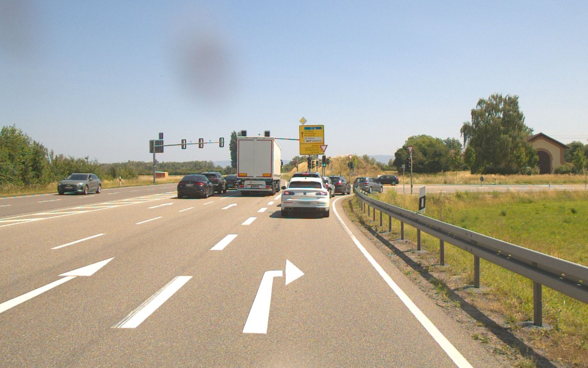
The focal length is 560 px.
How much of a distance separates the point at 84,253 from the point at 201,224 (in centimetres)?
650

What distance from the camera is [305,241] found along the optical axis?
523 inches

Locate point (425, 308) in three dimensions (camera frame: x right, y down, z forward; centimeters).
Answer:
(154, 139, 662)

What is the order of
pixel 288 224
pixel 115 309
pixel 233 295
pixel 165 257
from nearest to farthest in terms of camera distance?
pixel 115 309, pixel 233 295, pixel 165 257, pixel 288 224

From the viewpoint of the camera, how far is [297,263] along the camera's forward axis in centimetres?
997

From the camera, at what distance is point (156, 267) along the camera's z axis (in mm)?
9469

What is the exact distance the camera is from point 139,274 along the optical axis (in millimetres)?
8801

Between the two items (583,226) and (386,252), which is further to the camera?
(583,226)

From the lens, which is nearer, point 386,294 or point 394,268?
point 386,294

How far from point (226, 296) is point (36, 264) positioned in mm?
4396

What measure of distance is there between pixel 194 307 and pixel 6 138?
4249 centimetres

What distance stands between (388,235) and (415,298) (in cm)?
802

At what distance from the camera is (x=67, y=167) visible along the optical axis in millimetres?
56870

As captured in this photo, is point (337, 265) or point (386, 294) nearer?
point (386, 294)

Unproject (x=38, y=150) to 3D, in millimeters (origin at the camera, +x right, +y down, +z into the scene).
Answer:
(-20472, -2550, 45602)

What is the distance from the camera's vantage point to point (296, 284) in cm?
796

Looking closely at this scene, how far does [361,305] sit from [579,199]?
56880mm

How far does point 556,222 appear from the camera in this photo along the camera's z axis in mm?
35787

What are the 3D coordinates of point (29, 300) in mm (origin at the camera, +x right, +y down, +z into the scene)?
(-3242, 1352, 6999)

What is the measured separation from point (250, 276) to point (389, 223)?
10.3 metres

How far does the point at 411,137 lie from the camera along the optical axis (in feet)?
178

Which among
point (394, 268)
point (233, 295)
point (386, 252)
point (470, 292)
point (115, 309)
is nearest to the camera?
point (115, 309)

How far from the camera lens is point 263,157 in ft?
129
